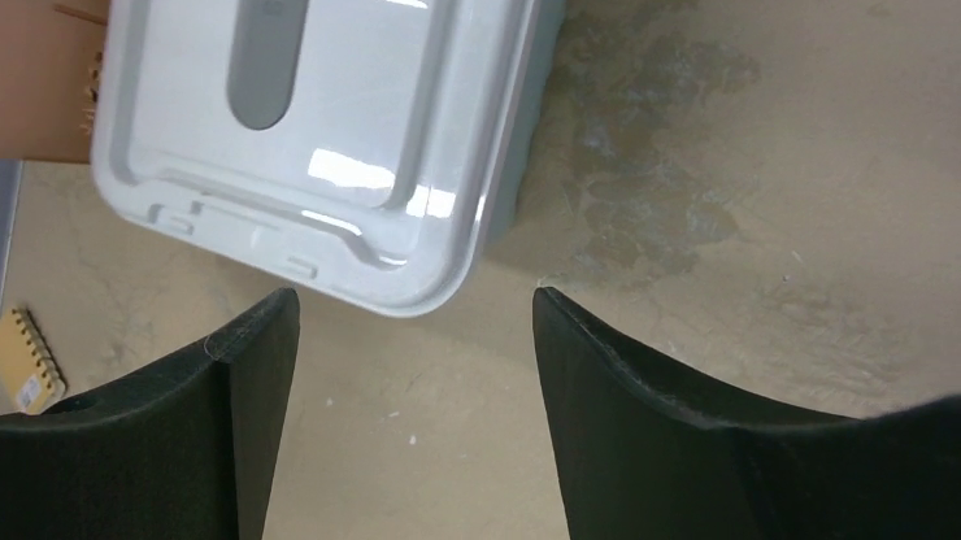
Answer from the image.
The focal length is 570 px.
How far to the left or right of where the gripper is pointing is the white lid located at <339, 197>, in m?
left: 0.031 meters

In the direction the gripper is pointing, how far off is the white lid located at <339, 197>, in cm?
~7.4 centimeters

